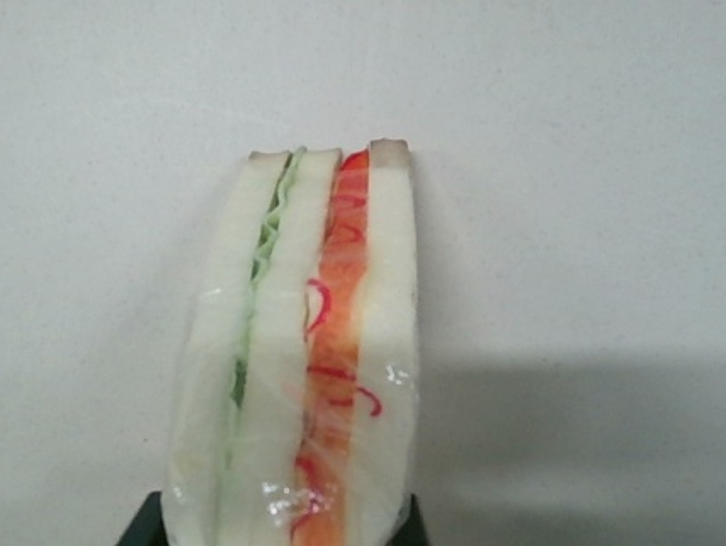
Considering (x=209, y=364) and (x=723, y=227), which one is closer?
(x=209, y=364)

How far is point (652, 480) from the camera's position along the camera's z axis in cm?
19.9

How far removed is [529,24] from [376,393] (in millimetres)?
124

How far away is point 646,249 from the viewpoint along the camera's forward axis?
0.649ft

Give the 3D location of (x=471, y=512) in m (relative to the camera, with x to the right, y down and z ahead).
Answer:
(0.033, 0.074, 0.199)

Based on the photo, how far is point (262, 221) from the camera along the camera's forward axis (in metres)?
0.165

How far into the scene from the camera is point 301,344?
5.41 inches

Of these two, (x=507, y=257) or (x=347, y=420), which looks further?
(x=507, y=257)

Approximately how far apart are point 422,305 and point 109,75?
0.117m

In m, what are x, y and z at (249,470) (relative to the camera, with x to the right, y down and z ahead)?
(-0.022, 0.038, 0.124)

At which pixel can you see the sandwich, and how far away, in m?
(296,422), 0.129 m

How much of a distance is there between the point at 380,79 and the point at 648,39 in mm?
78

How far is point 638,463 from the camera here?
19.9cm

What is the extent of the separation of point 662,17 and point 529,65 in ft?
0.129

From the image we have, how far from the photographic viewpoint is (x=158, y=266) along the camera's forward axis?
0.200 m

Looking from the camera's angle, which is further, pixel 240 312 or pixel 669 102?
pixel 669 102

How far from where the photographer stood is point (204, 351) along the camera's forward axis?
0.448 ft

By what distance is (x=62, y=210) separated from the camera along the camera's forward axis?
0.656 feet
